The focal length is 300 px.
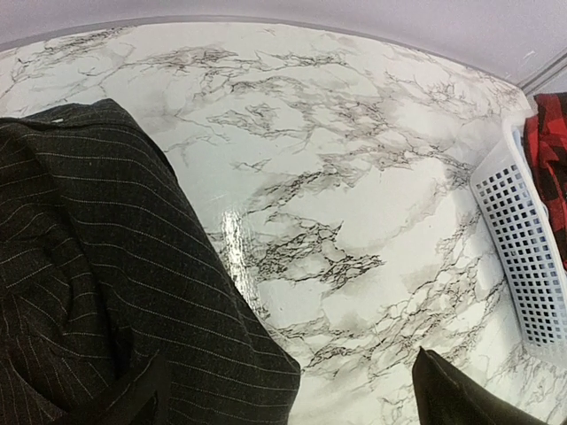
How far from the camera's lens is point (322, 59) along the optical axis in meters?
0.340

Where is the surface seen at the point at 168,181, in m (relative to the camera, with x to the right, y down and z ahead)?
(-0.071, -0.022, 0.166)

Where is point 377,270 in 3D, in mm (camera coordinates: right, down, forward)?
(85, 50, 275)

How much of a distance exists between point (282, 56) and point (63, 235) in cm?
30.1

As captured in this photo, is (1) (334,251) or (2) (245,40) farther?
(2) (245,40)

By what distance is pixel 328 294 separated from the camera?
255 millimetres

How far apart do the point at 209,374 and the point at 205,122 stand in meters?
0.220

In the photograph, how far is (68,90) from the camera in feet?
0.783

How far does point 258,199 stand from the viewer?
0.262 metres

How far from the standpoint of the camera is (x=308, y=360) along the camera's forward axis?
0.233m

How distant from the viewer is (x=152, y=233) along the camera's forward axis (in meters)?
0.139

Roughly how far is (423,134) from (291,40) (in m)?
0.209

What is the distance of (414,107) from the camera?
1.183ft

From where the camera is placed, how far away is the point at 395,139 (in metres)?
0.331

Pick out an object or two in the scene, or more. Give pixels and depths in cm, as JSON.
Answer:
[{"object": "shirt", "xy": [89, 266], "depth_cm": 14.1}]

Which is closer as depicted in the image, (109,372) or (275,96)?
(109,372)

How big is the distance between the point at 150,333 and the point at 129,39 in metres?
0.329
